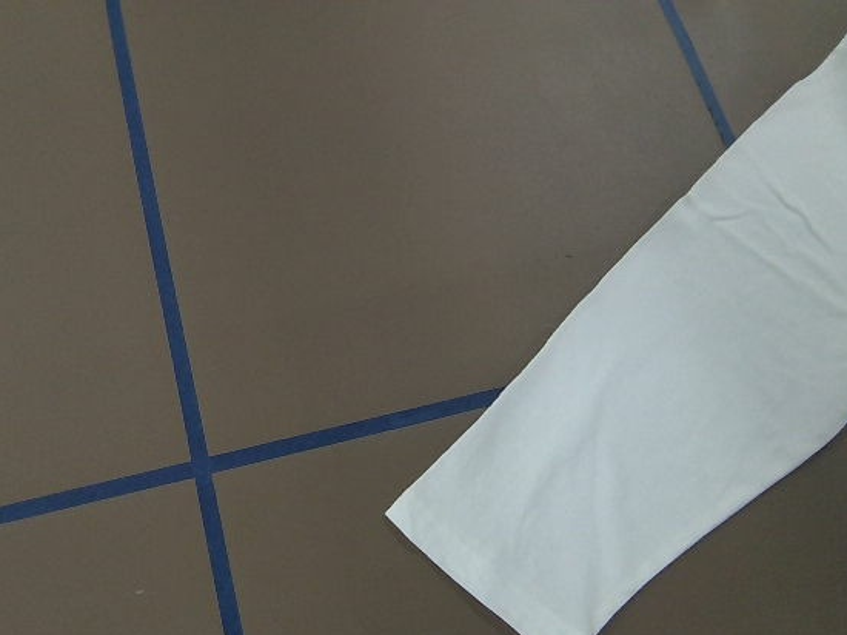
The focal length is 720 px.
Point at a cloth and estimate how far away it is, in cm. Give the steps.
Pixel: (704, 369)
Edge pixels: (618, 265), (812, 454)
Size in pixels = sqrt((812 - 618)^2 + (454 - 265)^2) = 271 px
True size: about 16.6 cm
Depth = focal length * true size / size in pixels = 720 * 16.6 / 271 = 44.1 cm
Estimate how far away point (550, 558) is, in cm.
41.1
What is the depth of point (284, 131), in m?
0.482
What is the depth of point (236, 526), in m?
0.406
